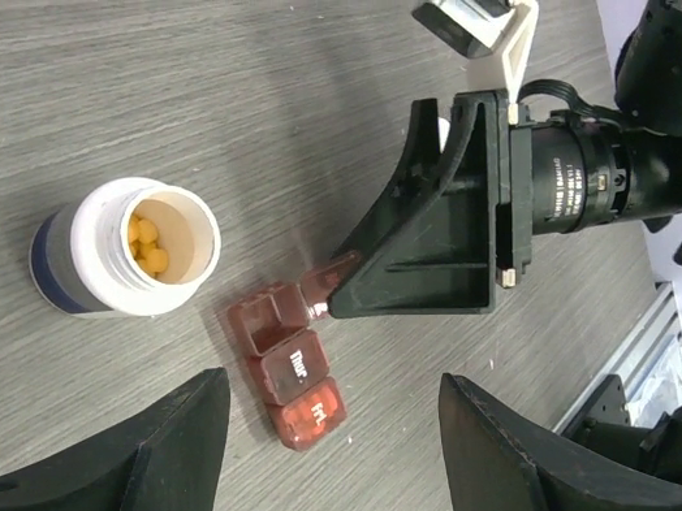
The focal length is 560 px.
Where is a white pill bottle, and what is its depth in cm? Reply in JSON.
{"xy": [91, 280], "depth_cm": 18.7}
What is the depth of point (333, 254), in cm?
33.4
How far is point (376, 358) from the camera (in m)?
0.367
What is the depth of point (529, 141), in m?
0.259
